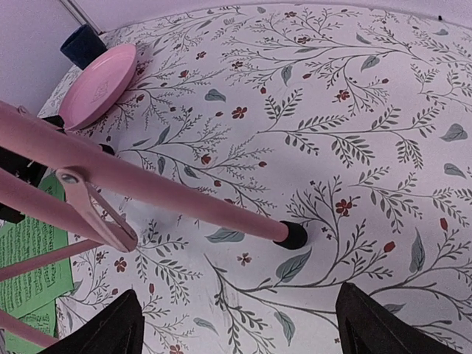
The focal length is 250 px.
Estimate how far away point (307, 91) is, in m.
0.240
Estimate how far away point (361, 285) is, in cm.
15.2
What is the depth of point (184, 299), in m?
0.192
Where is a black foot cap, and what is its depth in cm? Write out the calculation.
Location: (297, 237)
Edges: (287, 249), (296, 223)
Size in the image = sqrt((296 - 287)**2 + (249 - 223)**2) = 28 px
Actual size ~ 2.0 cm
Distance from the camera = focal length * actual size / size in the image = 250 * 2.0 / 28 = 17.9 cm
